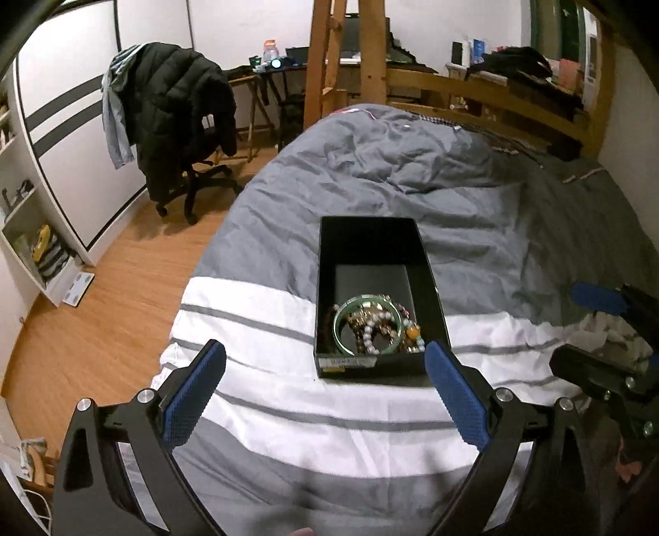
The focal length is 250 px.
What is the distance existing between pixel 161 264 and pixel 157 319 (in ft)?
1.159

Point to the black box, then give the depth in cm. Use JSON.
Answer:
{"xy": [370, 235], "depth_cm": 31.3}

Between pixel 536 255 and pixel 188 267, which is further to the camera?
pixel 188 267

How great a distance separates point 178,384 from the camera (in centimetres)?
7.4

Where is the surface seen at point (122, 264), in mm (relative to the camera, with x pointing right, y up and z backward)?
(-1229, 62, -1165)

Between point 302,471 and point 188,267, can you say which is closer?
point 302,471

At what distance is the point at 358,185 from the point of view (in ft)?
1.356

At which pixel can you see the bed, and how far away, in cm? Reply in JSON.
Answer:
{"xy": [473, 198], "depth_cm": 38.3}

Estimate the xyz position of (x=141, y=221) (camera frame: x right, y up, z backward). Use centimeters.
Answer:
(-133.3, 38.2, -144.1)

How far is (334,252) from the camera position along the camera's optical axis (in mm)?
327

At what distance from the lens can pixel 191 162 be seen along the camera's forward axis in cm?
112.1

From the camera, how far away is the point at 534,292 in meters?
0.277

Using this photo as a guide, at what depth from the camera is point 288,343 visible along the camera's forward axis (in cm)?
26.1

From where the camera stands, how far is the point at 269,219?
377 millimetres

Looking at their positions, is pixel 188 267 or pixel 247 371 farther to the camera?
pixel 188 267

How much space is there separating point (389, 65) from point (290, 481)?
2028 millimetres

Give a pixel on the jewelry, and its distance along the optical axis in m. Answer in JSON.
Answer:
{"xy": [372, 325], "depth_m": 0.264}

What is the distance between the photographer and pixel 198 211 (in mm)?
1412

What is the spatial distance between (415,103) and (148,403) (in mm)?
2214

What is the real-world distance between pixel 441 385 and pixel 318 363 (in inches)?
5.04
